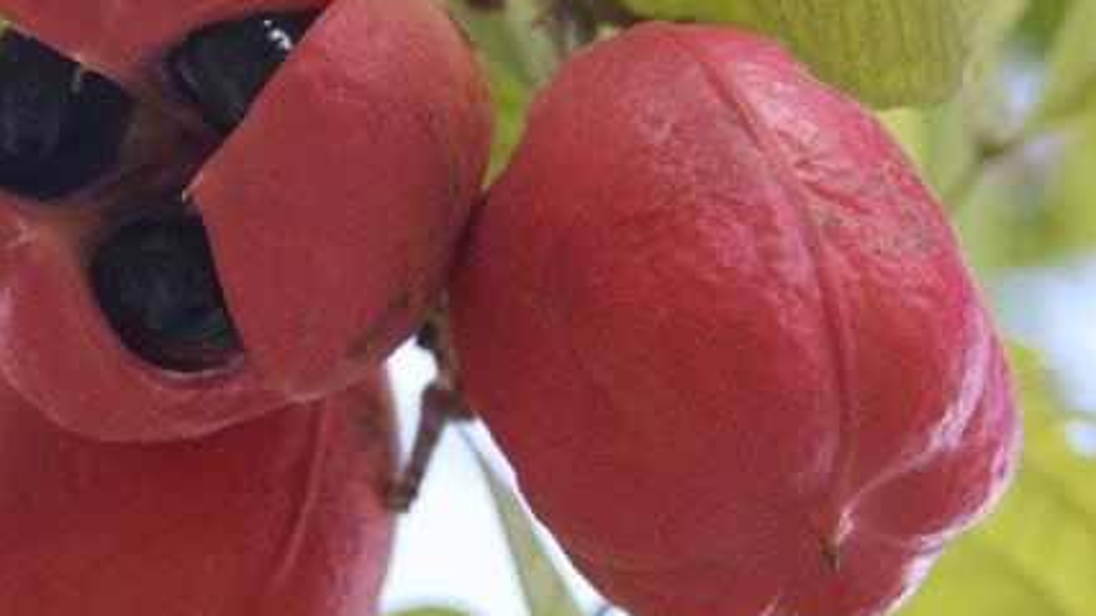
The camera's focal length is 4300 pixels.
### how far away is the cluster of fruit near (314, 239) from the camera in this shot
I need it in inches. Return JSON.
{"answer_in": 20.5}

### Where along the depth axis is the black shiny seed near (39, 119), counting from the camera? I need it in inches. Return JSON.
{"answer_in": 21.6}

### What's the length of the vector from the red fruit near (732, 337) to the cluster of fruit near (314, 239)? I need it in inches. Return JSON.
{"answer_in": 2.1}

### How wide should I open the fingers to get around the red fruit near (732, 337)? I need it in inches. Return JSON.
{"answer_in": 2.4}

